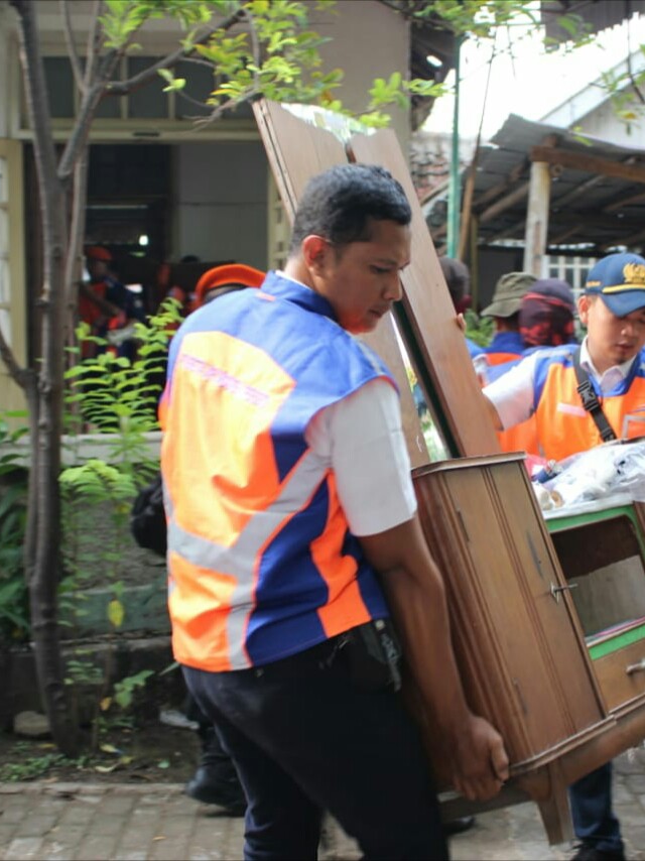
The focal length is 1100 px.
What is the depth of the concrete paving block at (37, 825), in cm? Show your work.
Edge pixels: (19, 823), (56, 823)
Physical span ≈ 13.0 cm
Apparent span = 56 - 19 = 37 px
Distance from the camera = focal length × physical span / apparent span = 1100 × 13.0 / 37 = 386.5 cm
